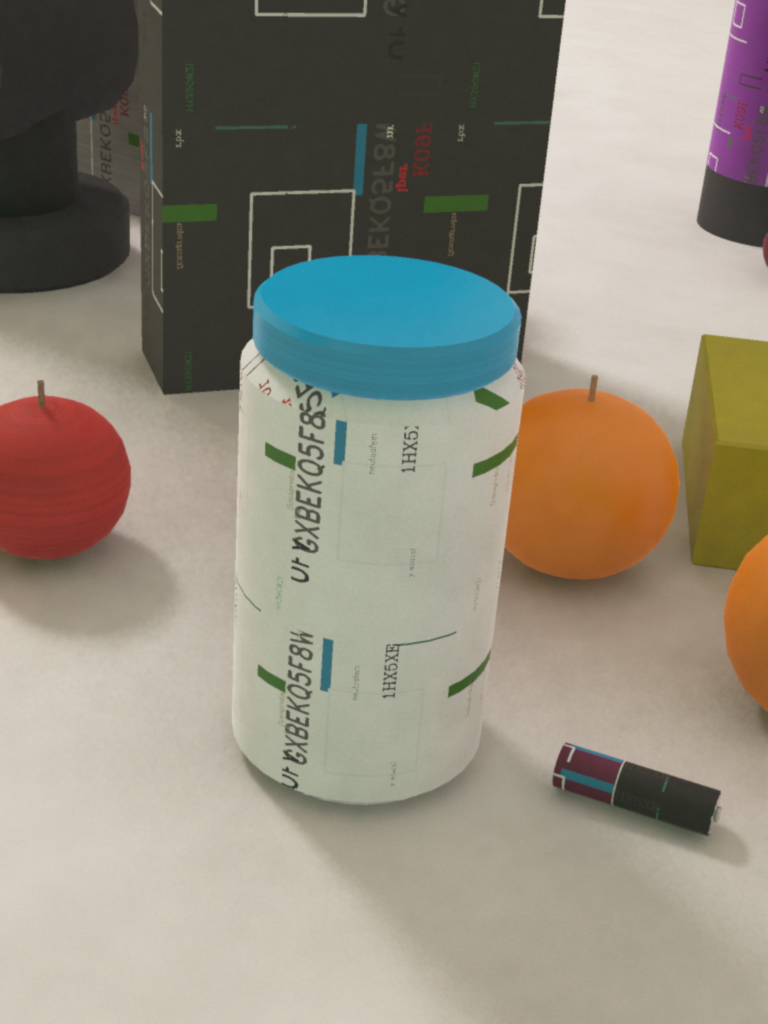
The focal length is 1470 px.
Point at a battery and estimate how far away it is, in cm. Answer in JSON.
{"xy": [637, 788], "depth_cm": 44.8}
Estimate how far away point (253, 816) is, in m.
0.44
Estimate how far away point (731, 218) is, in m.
0.96
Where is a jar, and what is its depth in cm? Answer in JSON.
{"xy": [371, 522], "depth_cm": 39.6}
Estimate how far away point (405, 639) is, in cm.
41.6
